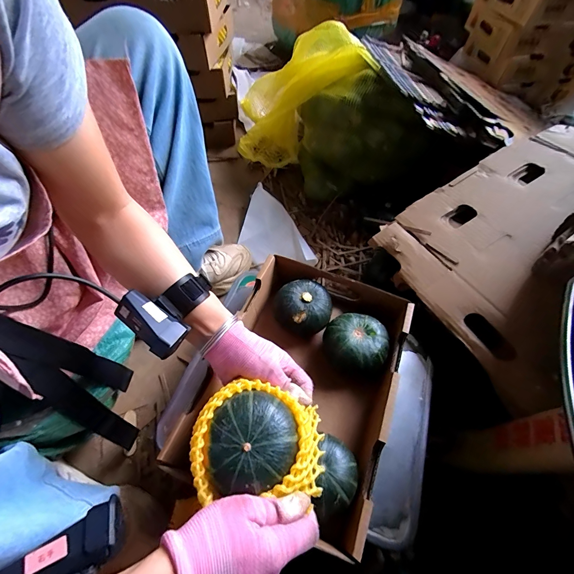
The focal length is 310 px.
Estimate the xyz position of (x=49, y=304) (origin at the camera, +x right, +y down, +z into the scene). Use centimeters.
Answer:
(-28.5, 2.1, 37.3)

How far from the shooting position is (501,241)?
479 millimetres

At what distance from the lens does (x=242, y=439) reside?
11.19 inches

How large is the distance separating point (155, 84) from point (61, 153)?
209 mm

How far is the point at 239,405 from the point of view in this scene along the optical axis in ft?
0.992

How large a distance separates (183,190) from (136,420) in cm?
37.8

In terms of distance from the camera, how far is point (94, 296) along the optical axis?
421mm

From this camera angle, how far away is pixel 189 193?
0.497 metres

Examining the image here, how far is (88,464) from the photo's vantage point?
46.6 centimetres

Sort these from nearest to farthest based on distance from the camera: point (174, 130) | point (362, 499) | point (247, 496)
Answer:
point (247, 496) < point (362, 499) < point (174, 130)

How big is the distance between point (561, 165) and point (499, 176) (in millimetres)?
89

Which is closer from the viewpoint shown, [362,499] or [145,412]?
[362,499]

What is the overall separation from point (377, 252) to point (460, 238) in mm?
186

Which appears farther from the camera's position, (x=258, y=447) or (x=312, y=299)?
(x=312, y=299)

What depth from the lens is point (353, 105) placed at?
60.4 centimetres

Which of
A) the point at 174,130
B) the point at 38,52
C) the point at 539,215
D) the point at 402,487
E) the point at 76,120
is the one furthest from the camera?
the point at 539,215

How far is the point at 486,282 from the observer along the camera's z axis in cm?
45.7

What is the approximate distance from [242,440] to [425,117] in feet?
1.978

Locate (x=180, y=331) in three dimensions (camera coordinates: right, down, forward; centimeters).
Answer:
(-10.9, 4.5, 31.7)

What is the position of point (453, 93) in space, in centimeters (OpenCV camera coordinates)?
(30.8, -35.8, 57.4)

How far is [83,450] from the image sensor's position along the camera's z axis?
0.478 metres

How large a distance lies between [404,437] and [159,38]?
590 mm

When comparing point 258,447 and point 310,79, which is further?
point 310,79
